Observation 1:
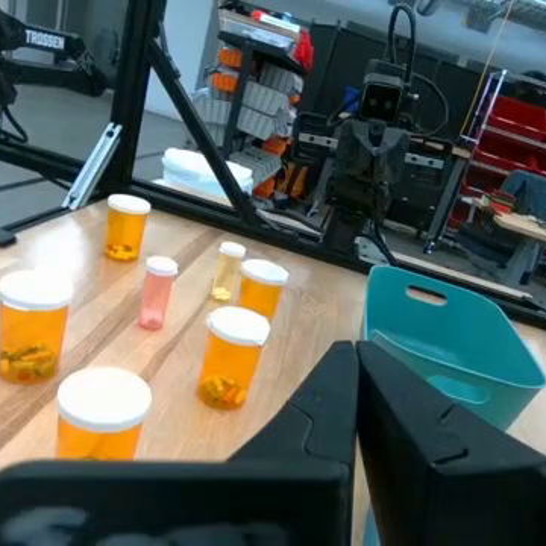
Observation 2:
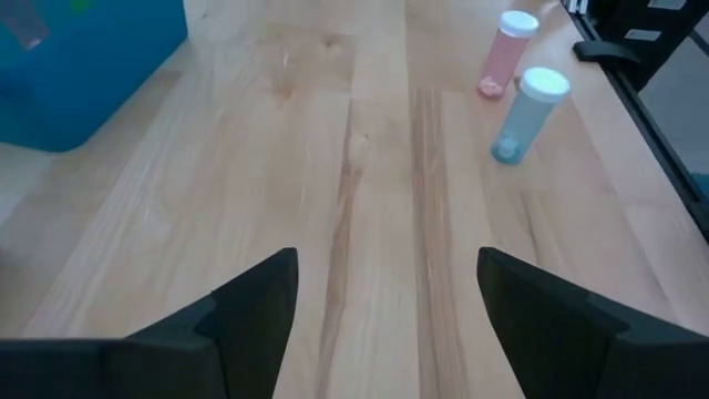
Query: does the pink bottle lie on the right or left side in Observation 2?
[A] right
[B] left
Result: [A]
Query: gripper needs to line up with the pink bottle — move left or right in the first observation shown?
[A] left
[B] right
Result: [A]
